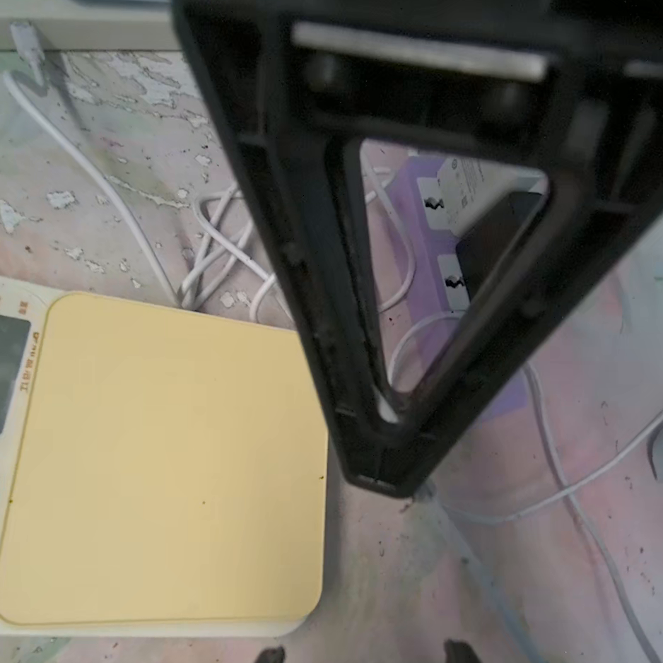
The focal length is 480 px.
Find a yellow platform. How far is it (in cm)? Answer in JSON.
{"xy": [165, 512], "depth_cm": 20.1}
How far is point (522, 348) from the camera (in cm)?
8.0
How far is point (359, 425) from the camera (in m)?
0.099
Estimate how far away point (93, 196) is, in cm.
25.4
